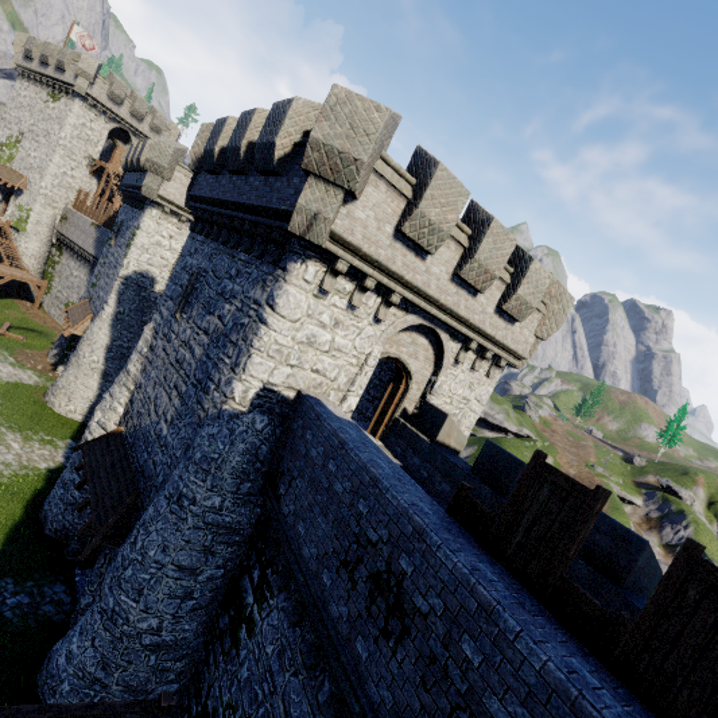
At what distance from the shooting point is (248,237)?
12717 mm

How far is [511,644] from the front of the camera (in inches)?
180

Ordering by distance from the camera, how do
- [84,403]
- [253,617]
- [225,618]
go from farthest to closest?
[84,403]
[225,618]
[253,617]

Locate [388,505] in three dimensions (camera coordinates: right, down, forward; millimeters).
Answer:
(497, 2428, 6994)

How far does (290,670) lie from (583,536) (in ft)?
21.3

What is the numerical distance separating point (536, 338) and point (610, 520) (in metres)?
9.08

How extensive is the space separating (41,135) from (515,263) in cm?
4918

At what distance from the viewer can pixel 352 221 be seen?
10.3 meters

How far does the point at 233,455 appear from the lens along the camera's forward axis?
10.6 meters

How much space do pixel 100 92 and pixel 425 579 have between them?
5265 centimetres

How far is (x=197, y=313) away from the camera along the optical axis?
1436 cm

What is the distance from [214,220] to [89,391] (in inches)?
698

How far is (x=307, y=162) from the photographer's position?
9679 mm

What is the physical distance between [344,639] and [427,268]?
29.7 feet

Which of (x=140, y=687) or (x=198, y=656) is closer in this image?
(x=140, y=687)

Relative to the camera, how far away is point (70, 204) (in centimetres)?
4467

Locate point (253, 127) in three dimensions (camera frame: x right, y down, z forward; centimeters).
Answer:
(-305, -674, 1295)

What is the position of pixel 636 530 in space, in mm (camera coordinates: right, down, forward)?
(31681, 19541, 47879)

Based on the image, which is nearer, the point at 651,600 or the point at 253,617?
the point at 651,600

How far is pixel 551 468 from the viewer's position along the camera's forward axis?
5.98m

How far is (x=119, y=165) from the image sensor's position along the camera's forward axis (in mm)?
47653

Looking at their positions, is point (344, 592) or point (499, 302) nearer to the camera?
point (344, 592)

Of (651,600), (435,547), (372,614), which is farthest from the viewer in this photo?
(372,614)
